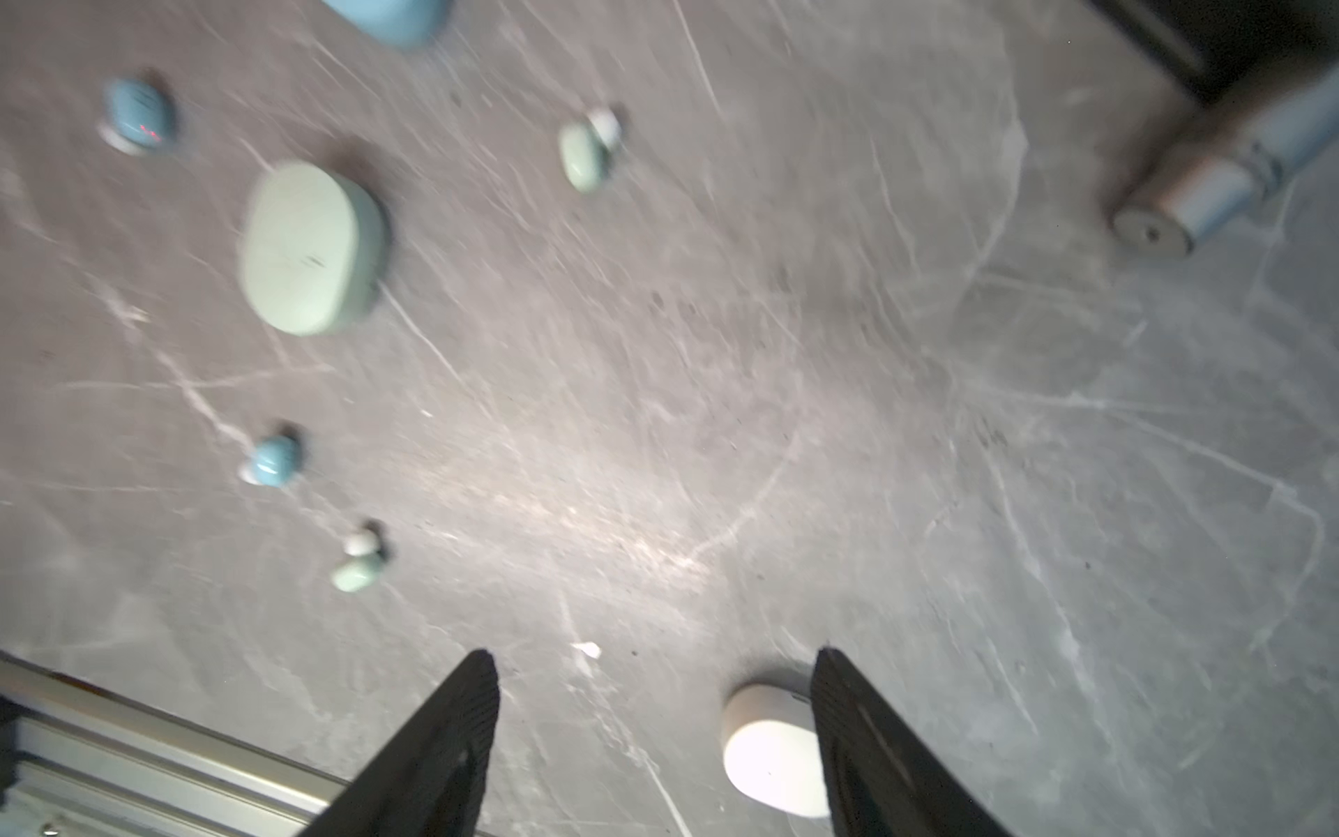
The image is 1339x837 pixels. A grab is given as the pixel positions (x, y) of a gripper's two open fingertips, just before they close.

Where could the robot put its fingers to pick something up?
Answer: [[252, 188], [414, 316]]

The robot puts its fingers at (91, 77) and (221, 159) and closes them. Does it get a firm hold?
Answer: Yes

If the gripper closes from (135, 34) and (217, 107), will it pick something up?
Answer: No

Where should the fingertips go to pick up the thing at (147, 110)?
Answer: [[86, 87], [220, 160]]

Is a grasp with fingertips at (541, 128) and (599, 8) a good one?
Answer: No

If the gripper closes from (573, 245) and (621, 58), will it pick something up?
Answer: Yes

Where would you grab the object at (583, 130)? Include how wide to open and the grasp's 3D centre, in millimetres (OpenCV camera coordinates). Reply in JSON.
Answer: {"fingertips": [[543, 128], [635, 175]], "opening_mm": 38, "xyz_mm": [-25, -91, 180]}

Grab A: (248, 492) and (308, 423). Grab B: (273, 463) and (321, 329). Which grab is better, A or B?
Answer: A

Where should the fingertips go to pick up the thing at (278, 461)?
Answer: [[247, 435], [317, 488]]

